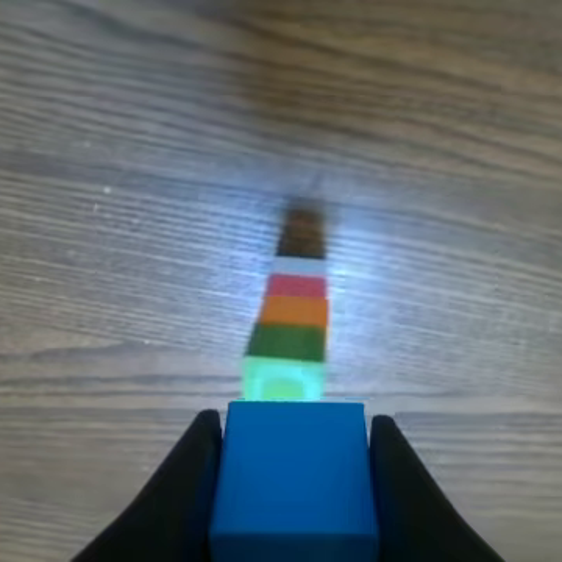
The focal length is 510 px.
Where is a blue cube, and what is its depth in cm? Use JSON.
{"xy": [292, 509], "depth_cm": 7.2}
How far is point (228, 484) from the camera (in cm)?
7.6
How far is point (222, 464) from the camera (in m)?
0.081
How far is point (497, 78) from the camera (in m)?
0.225
